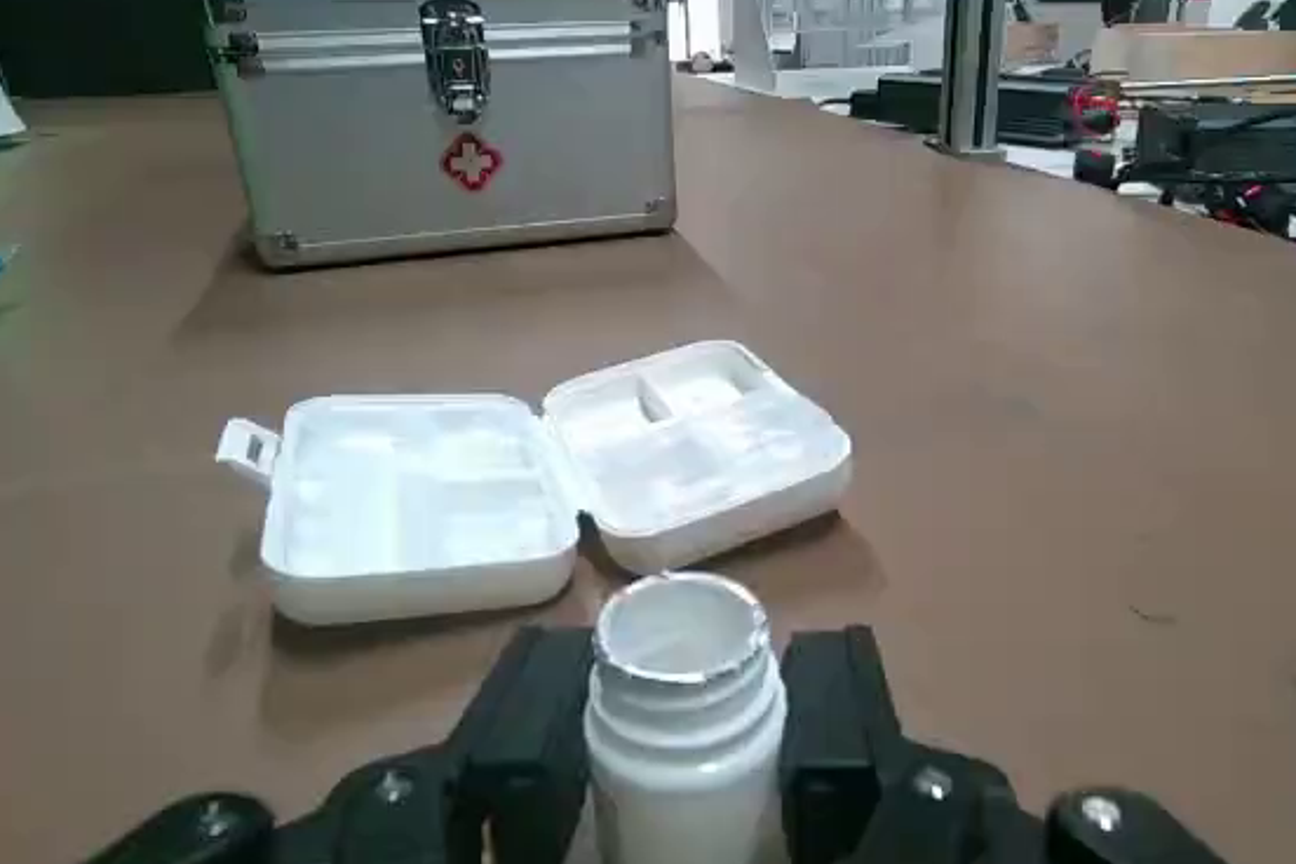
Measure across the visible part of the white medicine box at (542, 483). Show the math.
True size ≈ 15.1 cm
Edges: (264, 523), (848, 440)
Size in pixels = √((848 − 264)² + (523 − 440)²) = 590 px
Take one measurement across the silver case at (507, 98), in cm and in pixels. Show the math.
True size ≈ 24.0 cm
Edges: (230, 123), (668, 85)
Size in pixels = √((668 − 230)² + (123 − 85)²) = 440 px
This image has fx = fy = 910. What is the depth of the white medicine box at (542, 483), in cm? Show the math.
Distance = focal length × true size ÷ size in pixels = 910 × 15.1 ÷ 590 = 23.3 cm
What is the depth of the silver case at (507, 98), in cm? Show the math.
Distance = focal length × true size ÷ size in pixels = 910 × 24.0 ÷ 440 = 49.6 cm
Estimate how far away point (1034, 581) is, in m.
0.237
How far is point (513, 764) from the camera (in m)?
0.110
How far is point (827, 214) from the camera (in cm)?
63.2
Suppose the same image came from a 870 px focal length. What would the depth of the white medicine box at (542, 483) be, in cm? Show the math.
Distance = focal length × true size ÷ size in pixels = 870 × 15.1 ÷ 590 = 22.3 cm
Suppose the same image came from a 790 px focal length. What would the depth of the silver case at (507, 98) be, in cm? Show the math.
Distance = focal length × true size ÷ size in pixels = 790 × 24.0 ÷ 440 = 43.1 cm
